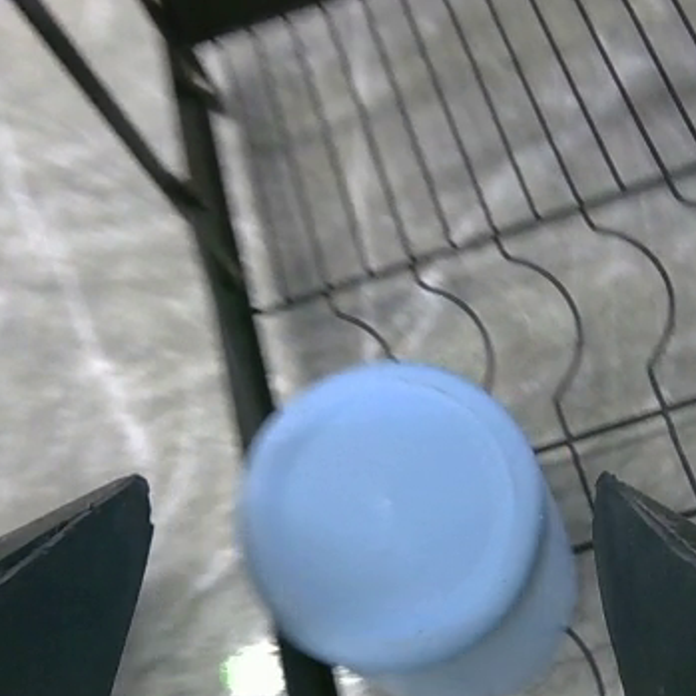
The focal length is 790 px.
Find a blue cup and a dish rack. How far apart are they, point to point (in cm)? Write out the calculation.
Blue cup: pixel (407, 545), depth ≈ 14.7 cm
Dish rack: pixel (669, 182), depth ≈ 33.0 cm
Offset across the image ≈ 16.5 cm
Depth offset = 33.0 - 14.7 = 18.3 cm
Total distance = √(offset across the image² + depth offset²) = √(16.5² + 18.3²) = 24.6 cm
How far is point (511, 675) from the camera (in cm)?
21.5
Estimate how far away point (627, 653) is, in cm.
12.7
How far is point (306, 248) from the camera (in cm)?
35.3
